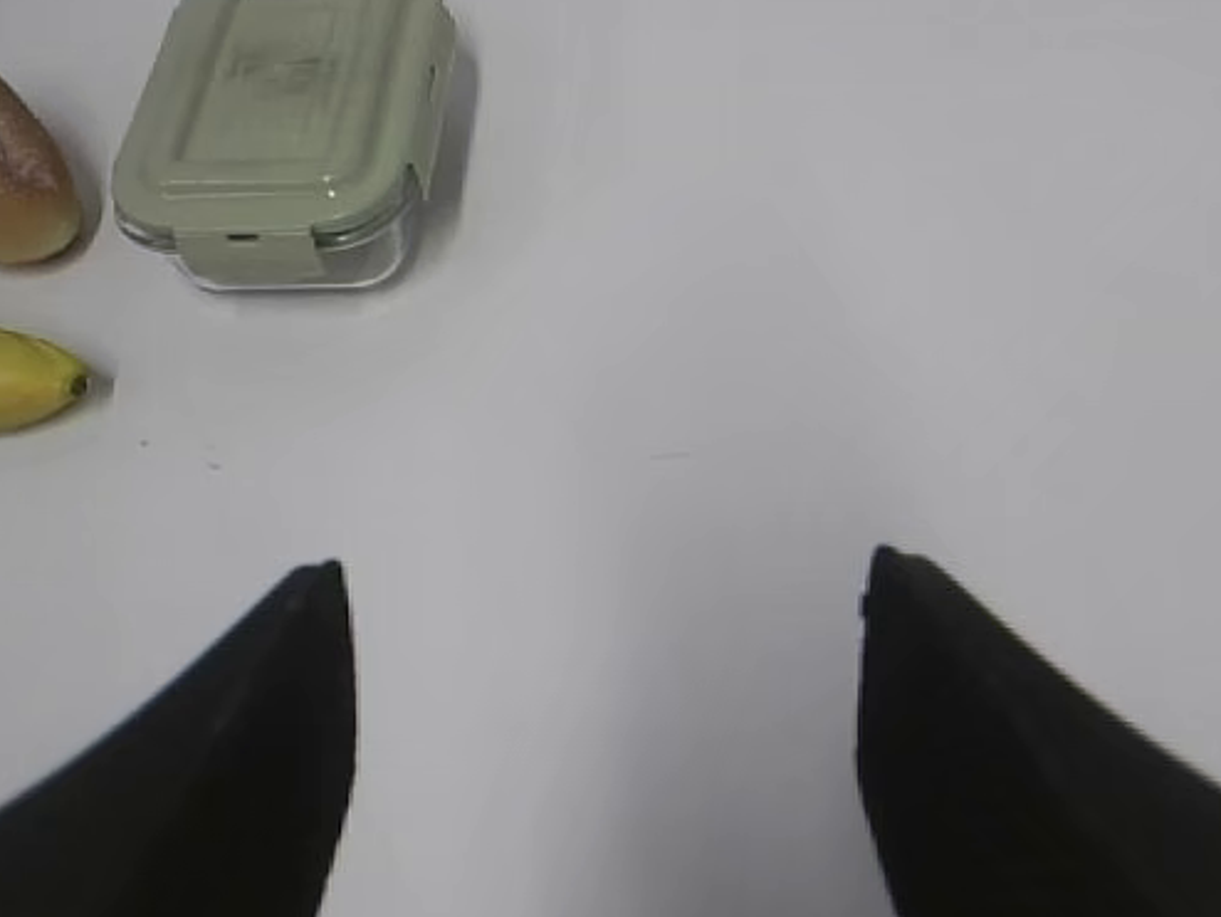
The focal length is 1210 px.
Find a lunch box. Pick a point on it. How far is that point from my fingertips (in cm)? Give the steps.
Where the fingertips would meet: at (604, 646), depth ≈ 12.1 cm
Lunch box: at (280, 109), depth ≈ 41.8 cm
Forward = object depth − fingertip depth = 41.8 − 12.1 = 29.7 cm
Right of the fingertips ≈ -11.4 cm
Down from the fingertips ≈ -12.2 cm
Straight-line distance = √(forward² + right² + down²) = √(29.7² + (-11.4)² + (-12.2)²) = 34.1 cm
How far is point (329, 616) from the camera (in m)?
0.108
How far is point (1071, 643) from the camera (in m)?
0.349
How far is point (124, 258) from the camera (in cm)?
46.4
